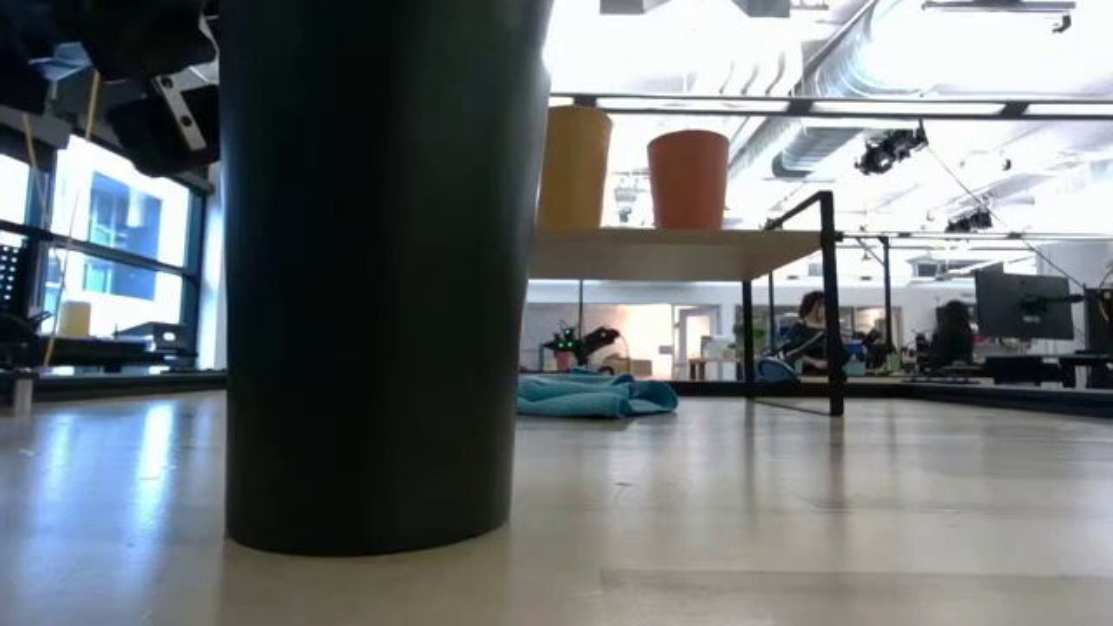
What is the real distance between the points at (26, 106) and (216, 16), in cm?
13.2
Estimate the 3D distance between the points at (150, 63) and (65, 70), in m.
0.098
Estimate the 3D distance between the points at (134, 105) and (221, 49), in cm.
7.1
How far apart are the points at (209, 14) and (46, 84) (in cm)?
12.1
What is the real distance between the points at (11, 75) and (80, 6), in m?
0.116
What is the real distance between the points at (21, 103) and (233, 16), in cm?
14.1
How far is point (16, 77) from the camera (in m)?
0.340
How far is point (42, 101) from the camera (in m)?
0.353
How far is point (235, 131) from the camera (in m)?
0.334
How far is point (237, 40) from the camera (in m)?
0.350
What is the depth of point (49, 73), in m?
0.334
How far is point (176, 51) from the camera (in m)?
0.292
